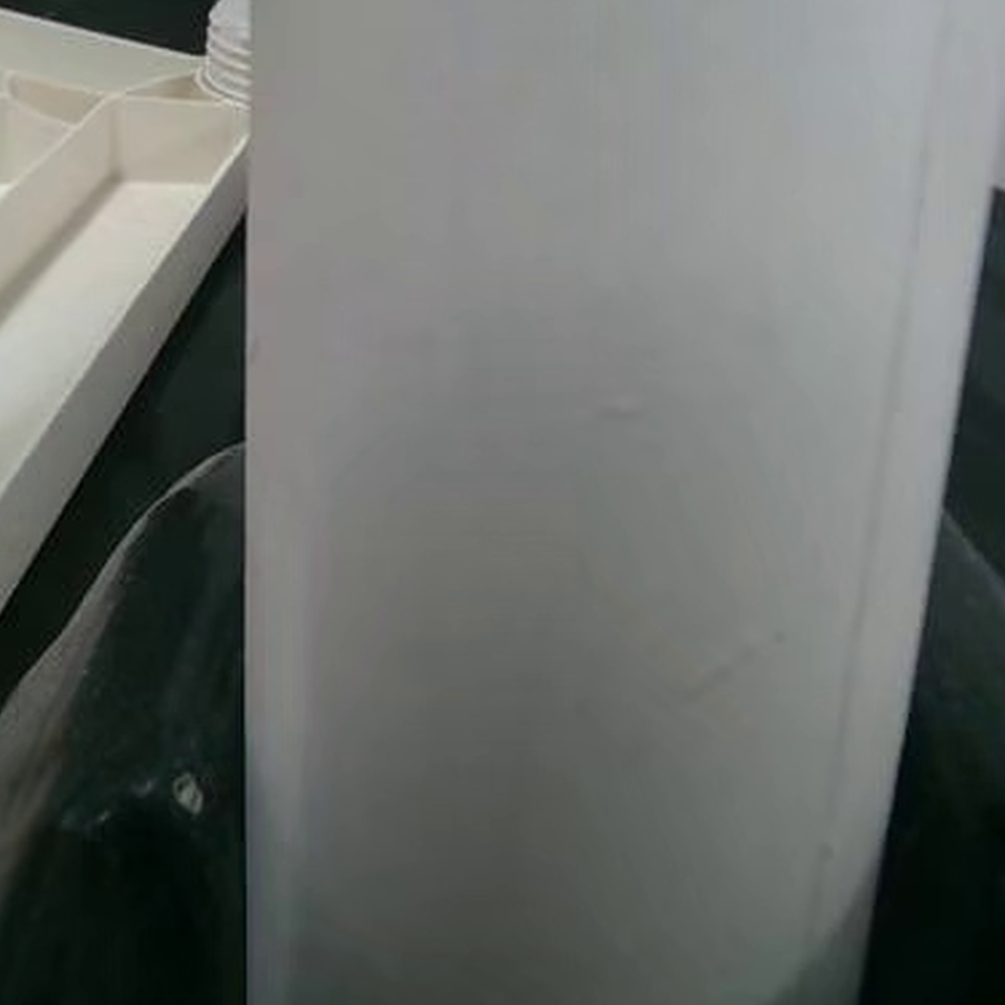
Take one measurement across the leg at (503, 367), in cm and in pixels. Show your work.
Physical size ≈ 3.8 cm
Opposite edges: (246, 365), (959, 373)
Size in the image = √((959 - 246)² + (373 - 365)²) = 713 px
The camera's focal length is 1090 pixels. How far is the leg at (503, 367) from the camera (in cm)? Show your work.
Distance = focal length × physical size / size in the image = 1090 × 3.8 / 713 = 5.8 cm
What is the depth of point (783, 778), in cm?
5.6
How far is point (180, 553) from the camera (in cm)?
6.8
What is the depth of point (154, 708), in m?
0.058
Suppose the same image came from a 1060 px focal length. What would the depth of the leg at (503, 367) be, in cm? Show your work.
Distance = focal length × physical size / size in the image = 1060 × 3.8 / 713 = 5.6 cm
